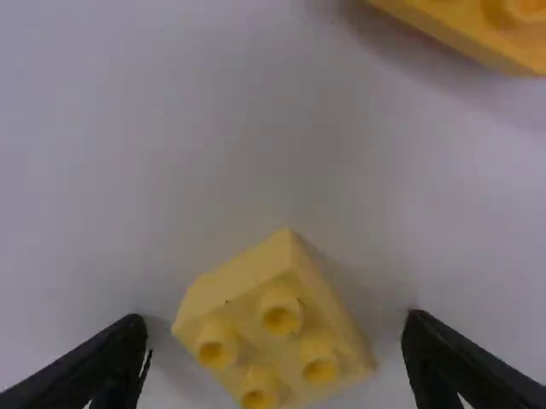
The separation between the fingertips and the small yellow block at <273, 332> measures 25 mm.
